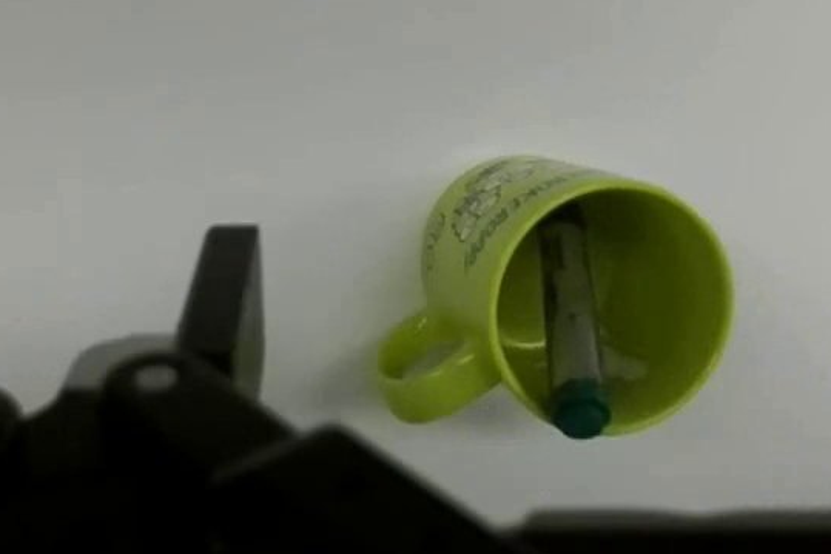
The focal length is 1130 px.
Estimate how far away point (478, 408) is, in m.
0.46
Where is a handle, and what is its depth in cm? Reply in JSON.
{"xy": [424, 395], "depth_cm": 37.8}
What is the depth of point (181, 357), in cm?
12.0
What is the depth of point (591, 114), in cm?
46.3
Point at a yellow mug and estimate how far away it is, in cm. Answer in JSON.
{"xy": [466, 349], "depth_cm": 37.8}
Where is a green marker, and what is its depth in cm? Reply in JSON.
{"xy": [575, 403], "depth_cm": 35.4}
